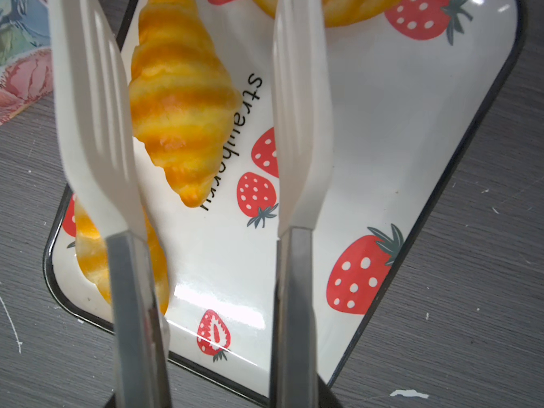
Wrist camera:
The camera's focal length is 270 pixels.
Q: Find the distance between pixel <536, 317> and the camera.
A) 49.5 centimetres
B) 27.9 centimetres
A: B)
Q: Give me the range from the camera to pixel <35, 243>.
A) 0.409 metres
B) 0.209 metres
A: B)
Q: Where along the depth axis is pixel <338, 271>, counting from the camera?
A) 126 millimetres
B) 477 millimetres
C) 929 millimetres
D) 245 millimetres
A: D)
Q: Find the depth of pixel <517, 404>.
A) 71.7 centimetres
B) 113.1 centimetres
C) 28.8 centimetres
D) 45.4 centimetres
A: C)
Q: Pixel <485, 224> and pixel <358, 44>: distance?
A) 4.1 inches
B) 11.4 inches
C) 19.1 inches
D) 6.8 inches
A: D)
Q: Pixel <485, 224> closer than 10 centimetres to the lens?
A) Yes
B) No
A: B)
